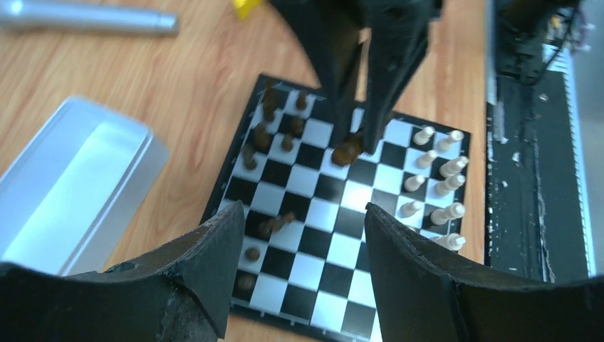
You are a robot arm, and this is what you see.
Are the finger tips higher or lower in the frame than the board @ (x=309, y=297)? higher
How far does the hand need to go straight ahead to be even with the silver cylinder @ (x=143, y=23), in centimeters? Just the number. 32.2
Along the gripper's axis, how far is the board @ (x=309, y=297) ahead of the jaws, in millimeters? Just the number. 20
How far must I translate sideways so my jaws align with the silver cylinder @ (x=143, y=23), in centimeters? left by 21.4
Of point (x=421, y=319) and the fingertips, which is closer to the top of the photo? the fingertips
